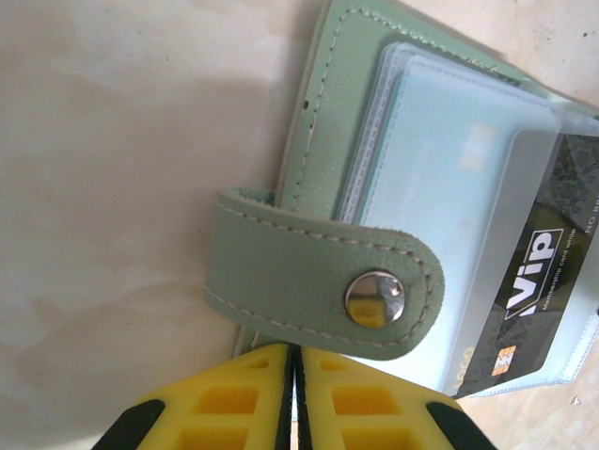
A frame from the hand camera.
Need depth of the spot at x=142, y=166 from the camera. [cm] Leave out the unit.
6.9

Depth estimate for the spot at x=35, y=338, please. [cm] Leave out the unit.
7.0

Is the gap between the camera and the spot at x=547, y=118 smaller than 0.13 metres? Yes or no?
yes

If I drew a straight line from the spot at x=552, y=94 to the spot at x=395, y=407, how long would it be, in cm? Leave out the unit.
9.8

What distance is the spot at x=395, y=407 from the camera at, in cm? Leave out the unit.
6.4

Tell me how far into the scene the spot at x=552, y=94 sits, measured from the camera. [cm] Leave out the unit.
10.7

